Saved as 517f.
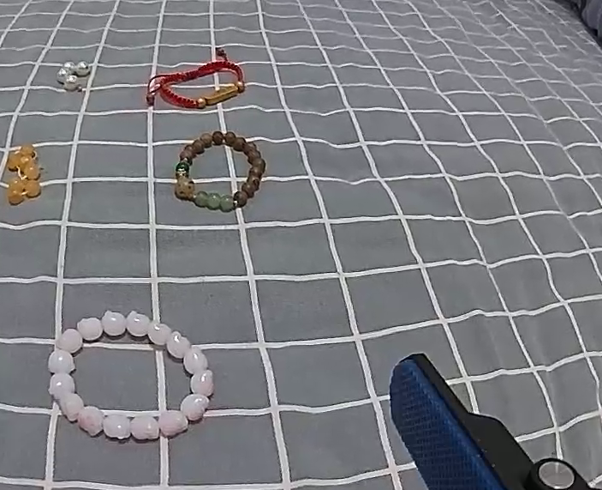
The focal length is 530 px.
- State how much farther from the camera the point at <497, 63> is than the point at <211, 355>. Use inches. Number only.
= 10.7
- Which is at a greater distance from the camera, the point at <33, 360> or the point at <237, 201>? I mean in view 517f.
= point at <237, 201>
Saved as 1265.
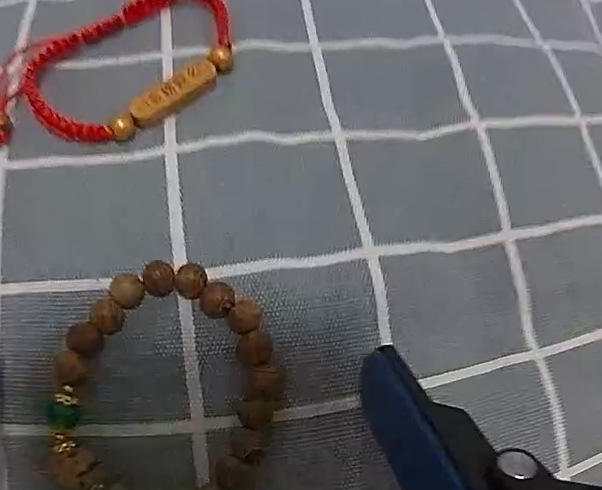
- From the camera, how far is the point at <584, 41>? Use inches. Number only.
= 7.8
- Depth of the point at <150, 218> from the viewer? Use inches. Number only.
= 5.2
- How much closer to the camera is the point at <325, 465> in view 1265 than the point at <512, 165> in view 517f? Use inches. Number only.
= 10.3
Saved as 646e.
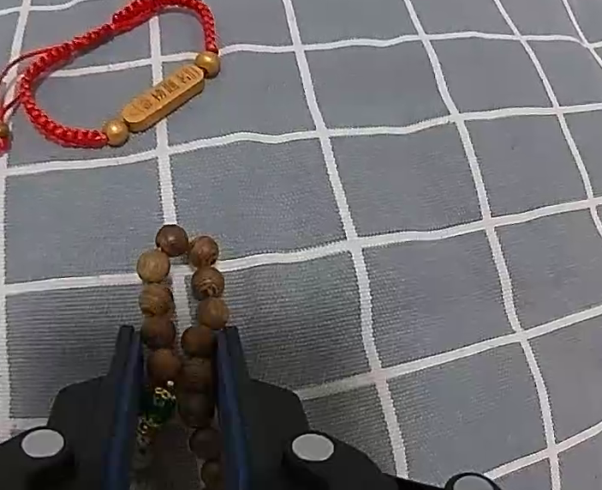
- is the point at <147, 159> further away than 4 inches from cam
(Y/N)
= Y
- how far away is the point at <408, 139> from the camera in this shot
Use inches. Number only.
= 6.5
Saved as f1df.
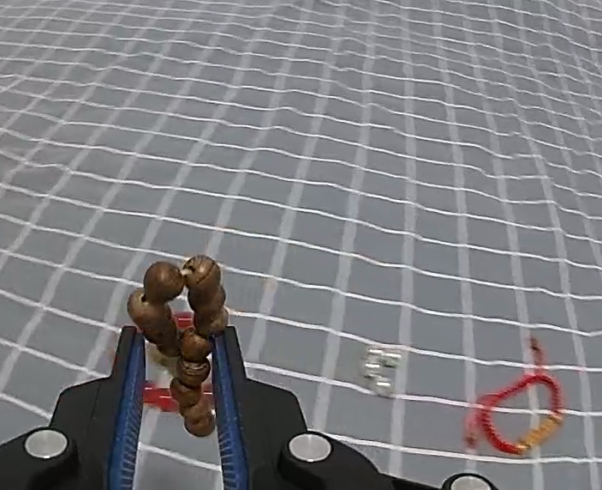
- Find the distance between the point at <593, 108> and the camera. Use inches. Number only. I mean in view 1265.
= 7.1
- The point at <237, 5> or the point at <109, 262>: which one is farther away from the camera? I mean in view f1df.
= point at <237, 5>
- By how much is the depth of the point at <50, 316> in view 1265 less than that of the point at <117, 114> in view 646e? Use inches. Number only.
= 1.2
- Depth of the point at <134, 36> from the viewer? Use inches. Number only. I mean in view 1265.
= 6.1
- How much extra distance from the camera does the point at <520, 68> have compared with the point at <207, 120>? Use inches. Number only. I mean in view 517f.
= 6.5
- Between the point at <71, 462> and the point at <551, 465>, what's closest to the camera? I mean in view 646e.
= point at <71, 462>
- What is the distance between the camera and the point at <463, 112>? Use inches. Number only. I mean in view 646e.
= 6.9
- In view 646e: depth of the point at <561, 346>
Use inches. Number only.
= 6.0
